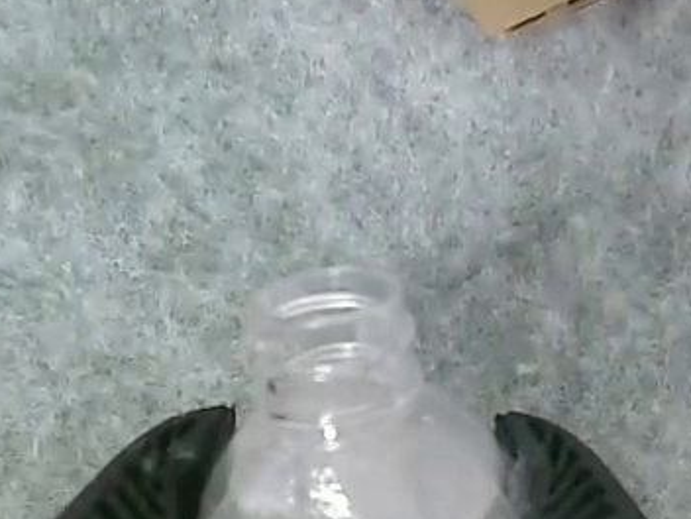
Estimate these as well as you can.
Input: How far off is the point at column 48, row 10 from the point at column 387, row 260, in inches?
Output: 3.6in
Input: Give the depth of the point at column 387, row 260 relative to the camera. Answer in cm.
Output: 20.9cm
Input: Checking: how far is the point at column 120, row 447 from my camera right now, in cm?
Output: 20.0cm
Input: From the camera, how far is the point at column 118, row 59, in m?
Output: 0.197m
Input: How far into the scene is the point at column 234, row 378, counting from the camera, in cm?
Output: 20.4cm
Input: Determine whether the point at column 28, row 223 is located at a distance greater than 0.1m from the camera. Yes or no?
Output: yes
